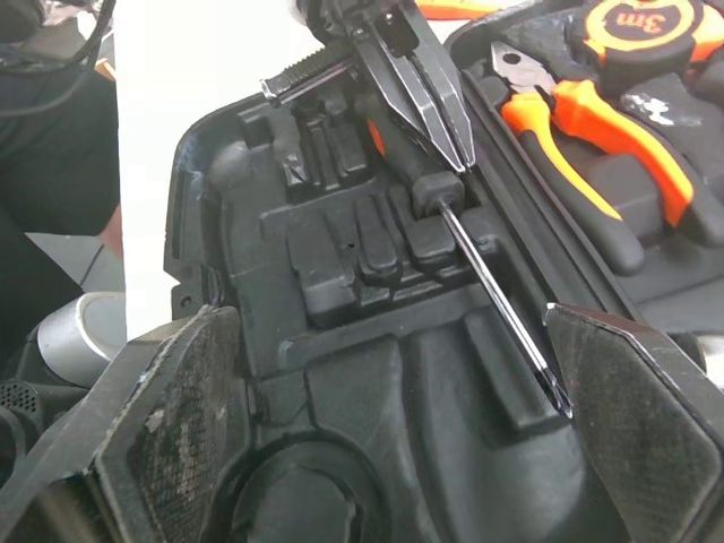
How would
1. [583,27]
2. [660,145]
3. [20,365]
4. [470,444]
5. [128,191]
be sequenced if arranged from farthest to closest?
[20,365] → [128,191] → [583,27] → [660,145] → [470,444]

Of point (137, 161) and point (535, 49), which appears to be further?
point (137, 161)

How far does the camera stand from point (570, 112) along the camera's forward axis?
8.20 inches

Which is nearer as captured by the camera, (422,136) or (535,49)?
(422,136)

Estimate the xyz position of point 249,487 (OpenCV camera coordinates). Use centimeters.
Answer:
(-3.8, 7.3, 15.1)

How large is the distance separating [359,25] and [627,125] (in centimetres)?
12.6

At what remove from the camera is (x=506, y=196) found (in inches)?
7.26

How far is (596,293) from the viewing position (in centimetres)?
15.5

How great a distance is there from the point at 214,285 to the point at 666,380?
168 mm

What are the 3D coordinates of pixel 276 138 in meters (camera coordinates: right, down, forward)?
(-0.047, -0.076, 0.247)

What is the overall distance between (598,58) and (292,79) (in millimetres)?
152

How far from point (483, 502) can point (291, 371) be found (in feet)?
0.276

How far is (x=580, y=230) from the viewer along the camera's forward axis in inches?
6.58

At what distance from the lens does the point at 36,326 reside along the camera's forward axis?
1.228 feet

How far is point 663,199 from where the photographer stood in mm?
181

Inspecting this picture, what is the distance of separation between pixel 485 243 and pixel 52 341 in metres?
0.355

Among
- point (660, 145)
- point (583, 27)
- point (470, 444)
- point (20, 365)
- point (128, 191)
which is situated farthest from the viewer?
point (20, 365)

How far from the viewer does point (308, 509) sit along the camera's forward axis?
5.57 inches

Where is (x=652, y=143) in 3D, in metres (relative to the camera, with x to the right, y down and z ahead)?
(0.124, -0.056, 0.185)

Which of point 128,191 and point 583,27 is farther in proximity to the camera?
point 128,191

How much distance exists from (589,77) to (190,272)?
0.696ft

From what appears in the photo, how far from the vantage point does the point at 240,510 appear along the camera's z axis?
14.7 cm

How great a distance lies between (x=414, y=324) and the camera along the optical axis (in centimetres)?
18.0
